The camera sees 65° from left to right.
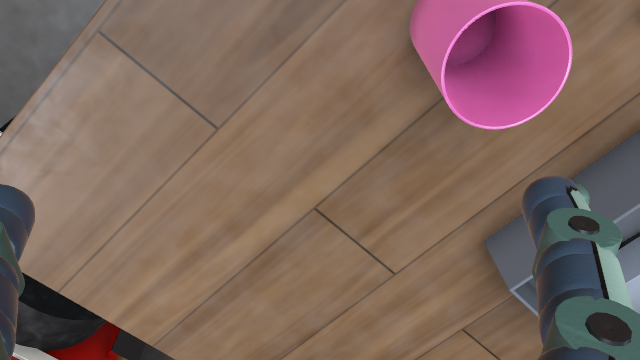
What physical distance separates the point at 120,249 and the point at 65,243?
57mm

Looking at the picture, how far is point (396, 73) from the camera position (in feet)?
1.50

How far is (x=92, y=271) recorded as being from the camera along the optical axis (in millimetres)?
555

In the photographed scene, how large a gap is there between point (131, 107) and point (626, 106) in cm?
46.7

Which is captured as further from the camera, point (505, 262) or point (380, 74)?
point (505, 262)

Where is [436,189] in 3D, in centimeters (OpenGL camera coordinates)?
(12.1, -1.0, -52.1)

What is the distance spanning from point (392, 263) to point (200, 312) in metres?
0.23

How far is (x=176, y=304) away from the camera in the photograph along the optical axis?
0.58 m

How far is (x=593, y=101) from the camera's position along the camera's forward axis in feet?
1.57

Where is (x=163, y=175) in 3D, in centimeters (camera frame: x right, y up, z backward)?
(-15.5, 0.4, -49.9)

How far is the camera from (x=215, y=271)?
563 mm

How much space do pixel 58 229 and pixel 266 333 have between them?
0.26 m

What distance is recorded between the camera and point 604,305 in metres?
0.06

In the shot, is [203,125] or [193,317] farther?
[193,317]

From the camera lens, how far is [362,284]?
0.58 meters

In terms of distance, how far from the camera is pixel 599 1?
432mm

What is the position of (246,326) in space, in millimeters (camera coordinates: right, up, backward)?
(-89, -177, -607)

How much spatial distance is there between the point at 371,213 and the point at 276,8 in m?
0.23

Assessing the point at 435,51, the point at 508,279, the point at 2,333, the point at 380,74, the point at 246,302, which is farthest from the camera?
the point at 246,302

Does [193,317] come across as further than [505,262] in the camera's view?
Yes

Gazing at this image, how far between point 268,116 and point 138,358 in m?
1.20

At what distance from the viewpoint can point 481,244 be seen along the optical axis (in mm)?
560

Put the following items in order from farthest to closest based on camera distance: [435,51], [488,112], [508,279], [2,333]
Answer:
[508,279], [488,112], [435,51], [2,333]
